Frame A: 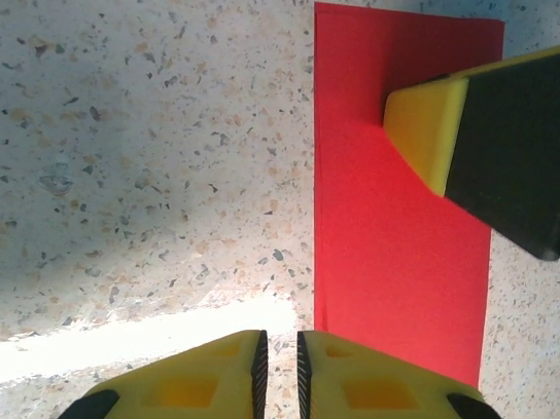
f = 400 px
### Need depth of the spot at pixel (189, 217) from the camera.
123 millimetres

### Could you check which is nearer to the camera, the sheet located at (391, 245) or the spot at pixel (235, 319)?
The spot at pixel (235, 319)

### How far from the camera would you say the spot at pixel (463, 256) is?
185 millimetres

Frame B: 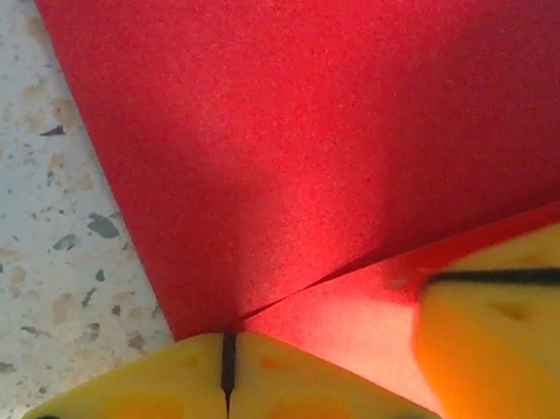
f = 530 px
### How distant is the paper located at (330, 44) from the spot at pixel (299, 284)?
41 millimetres

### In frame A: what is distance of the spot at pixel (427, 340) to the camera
187 millimetres

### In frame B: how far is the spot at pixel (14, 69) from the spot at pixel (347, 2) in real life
48 millimetres

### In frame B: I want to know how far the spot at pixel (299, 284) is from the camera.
94 millimetres

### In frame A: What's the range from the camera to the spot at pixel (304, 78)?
131 millimetres

